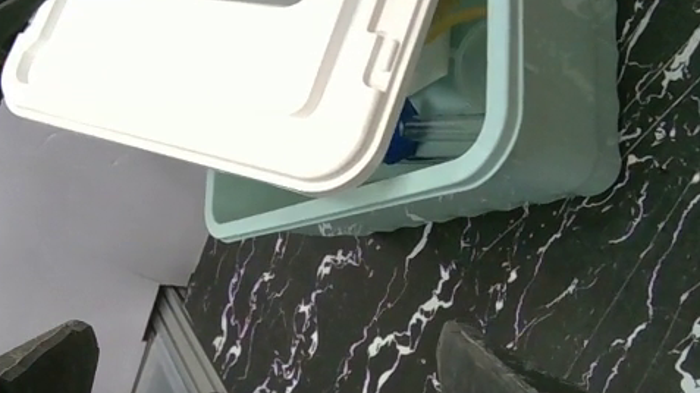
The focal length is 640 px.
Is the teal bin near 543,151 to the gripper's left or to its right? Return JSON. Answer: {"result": "right"}
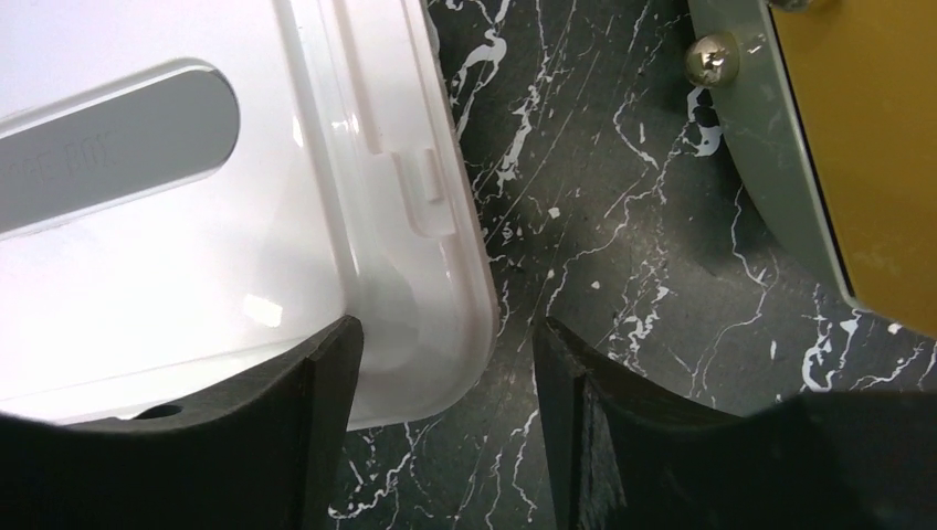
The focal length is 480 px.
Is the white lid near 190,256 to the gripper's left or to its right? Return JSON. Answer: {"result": "left"}
